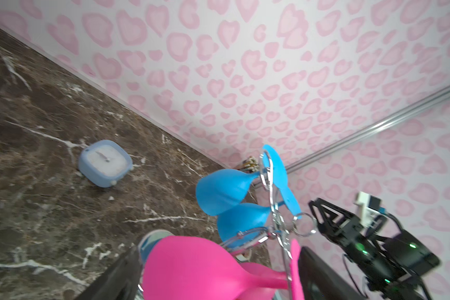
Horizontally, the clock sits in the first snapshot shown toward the left.
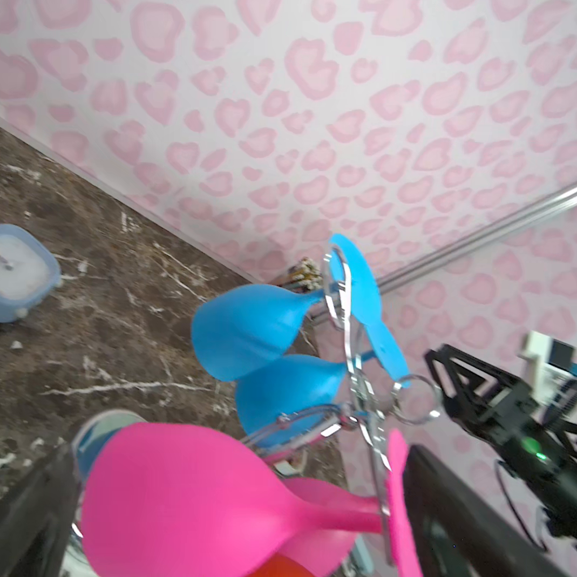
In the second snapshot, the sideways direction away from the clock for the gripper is right.
